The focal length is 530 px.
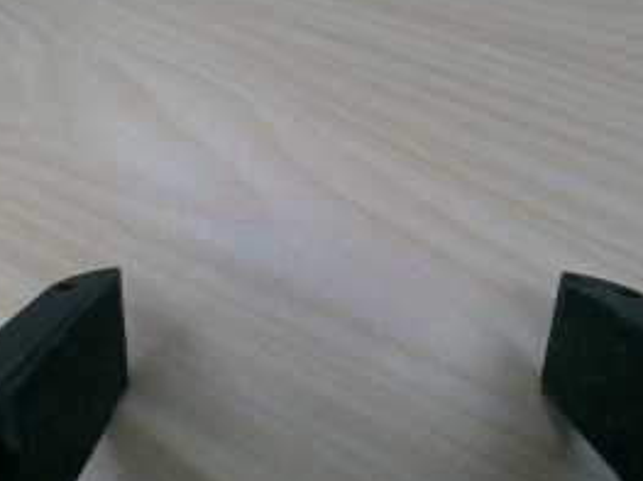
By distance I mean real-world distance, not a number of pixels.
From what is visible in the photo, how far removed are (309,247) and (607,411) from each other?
0.204 ft

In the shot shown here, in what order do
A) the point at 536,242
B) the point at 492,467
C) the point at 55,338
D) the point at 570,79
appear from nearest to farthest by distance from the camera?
the point at 55,338, the point at 492,467, the point at 536,242, the point at 570,79

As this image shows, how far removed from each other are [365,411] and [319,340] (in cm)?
1.6

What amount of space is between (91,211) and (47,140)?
0.026m

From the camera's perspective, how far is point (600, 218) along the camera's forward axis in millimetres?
124

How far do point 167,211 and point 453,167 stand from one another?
0.222ft

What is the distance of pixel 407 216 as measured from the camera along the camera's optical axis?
4.78 inches

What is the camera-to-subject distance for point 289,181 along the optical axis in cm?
12.4

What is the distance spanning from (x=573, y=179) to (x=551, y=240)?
0.019 m

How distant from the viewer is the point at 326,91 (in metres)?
0.140

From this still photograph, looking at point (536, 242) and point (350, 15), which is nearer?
point (536, 242)

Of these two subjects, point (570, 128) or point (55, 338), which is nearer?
point (55, 338)

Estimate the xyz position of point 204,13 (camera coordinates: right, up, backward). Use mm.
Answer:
(-34, 66, -154)

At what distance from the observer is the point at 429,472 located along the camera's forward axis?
0.307 ft

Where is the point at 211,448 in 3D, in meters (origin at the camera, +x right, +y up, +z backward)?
(-0.020, -0.037, -0.093)

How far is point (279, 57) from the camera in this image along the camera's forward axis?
14.6 cm

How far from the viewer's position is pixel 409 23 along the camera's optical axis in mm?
156

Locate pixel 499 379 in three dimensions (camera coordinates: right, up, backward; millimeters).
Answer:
(34, -27, -103)

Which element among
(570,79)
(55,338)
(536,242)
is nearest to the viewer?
(55,338)

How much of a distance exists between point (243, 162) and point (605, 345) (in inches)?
3.29

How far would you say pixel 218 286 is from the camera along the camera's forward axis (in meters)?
0.109

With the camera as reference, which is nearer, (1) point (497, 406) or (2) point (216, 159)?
(1) point (497, 406)

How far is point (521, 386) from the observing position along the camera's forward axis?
0.103m
